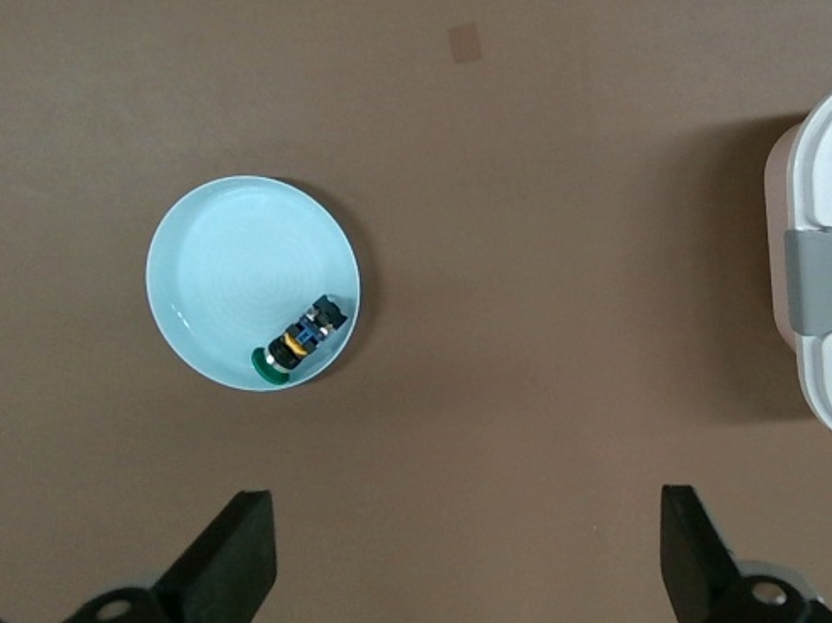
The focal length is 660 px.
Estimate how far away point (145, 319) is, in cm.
57.6
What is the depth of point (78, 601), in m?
0.623
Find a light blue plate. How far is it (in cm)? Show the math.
Position in the image: (247, 249)
Edges: (147, 284), (358, 284)
Size in the image = 358 - 147 = 211 px
Actual size ≈ 18.2 cm
Distance = focal length × actual size / size in the image = 660 × 18.2 / 211 = 56.9 cm
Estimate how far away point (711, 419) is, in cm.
56.3
